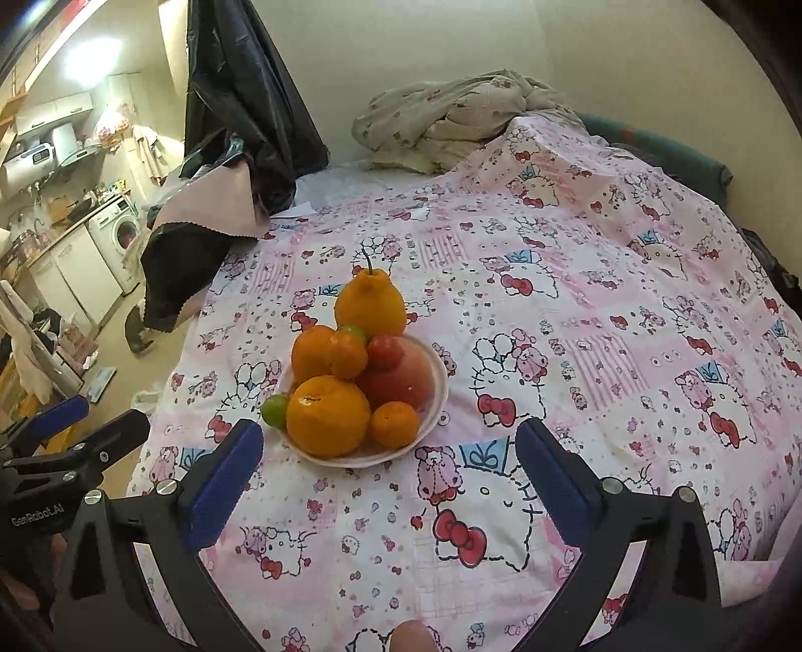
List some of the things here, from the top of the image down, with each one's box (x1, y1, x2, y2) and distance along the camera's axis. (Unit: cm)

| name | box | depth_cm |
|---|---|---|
| crumpled beige blanket | [352, 70, 582, 174] | 90.4 |
| yellow pear-shaped fruit | [334, 269, 407, 339] | 33.0 |
| orange citrus fruit | [291, 324, 335, 383] | 32.1 |
| orange citrus fruit | [330, 330, 368, 380] | 27.6 |
| white plate | [266, 334, 448, 468] | 28.0 |
| small red fruit | [367, 334, 404, 371] | 29.8 |
| red apple | [356, 338, 434, 411] | 29.8 |
| orange citrus fruit | [286, 375, 371, 458] | 25.7 |
| green lime | [260, 394, 289, 429] | 29.2 |
| orange citrus fruit | [368, 401, 420, 448] | 26.6 |

